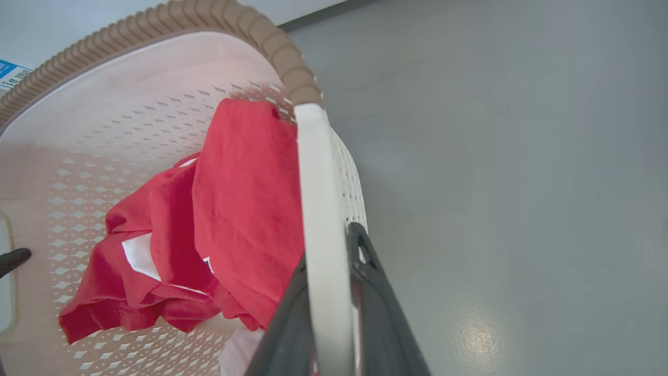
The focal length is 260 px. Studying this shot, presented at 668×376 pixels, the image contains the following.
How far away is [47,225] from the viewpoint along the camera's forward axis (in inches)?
7.36

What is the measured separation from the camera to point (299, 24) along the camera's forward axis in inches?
10.12

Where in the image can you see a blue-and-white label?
(10, 73)
